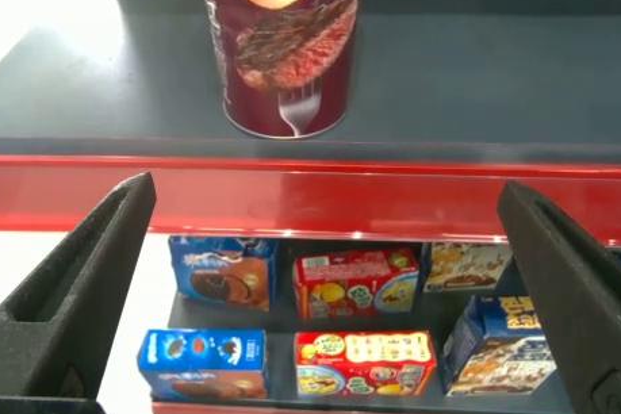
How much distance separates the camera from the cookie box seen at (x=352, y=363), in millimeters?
423 mm.
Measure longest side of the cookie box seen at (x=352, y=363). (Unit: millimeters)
132 mm.
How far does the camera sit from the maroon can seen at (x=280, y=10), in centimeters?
15 cm.
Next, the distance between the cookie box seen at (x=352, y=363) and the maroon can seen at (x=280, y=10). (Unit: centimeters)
35 cm.
